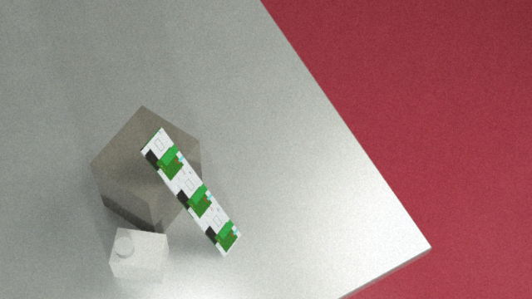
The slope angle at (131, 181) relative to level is 0 deg.
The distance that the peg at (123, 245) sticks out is 15 millimetres.
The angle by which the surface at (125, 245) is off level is 0 deg.
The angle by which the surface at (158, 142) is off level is 56 deg.
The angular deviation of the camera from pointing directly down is 28 deg.
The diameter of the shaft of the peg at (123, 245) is 27 millimetres.
